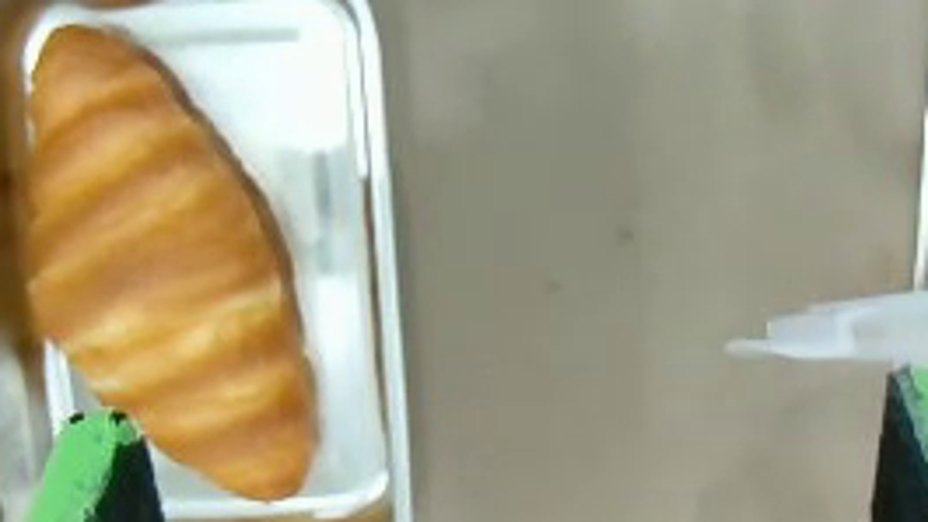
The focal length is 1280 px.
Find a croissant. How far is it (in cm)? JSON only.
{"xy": [162, 292], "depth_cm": 32.6}
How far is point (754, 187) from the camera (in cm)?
36.6
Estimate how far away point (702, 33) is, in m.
0.361
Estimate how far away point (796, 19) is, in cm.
36.0
